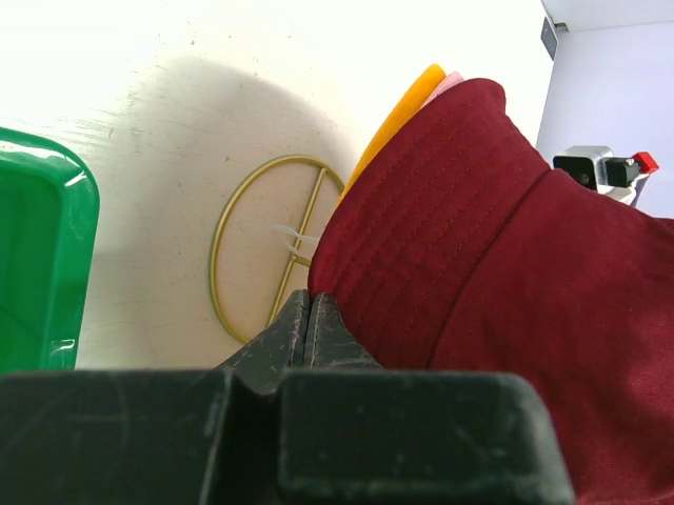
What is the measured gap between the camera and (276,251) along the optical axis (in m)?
0.292

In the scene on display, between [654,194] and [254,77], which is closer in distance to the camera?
[254,77]

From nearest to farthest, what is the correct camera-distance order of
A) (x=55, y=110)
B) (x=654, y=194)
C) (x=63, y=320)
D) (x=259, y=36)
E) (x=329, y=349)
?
(x=329, y=349) → (x=63, y=320) → (x=55, y=110) → (x=259, y=36) → (x=654, y=194)

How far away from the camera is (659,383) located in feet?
0.415

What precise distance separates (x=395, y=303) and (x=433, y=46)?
0.345 meters

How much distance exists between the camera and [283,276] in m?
0.302

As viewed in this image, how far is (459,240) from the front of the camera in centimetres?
14.7

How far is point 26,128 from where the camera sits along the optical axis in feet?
0.548

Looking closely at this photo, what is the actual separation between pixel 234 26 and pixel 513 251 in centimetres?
19.2

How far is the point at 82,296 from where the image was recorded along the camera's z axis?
13.8cm

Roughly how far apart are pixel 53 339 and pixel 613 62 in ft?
3.014

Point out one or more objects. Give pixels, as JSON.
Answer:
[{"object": "gold wire ring", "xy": [226, 264]}]

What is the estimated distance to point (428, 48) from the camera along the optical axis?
39.1cm

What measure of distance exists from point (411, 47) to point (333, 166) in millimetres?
145

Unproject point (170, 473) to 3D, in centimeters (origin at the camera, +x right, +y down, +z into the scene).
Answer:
(-1.2, 1.7, 3.1)

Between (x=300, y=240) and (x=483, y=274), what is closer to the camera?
(x=483, y=274)

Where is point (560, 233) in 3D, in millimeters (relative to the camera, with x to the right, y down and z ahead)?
(84, -9, 149)

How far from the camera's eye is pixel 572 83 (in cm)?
76.4
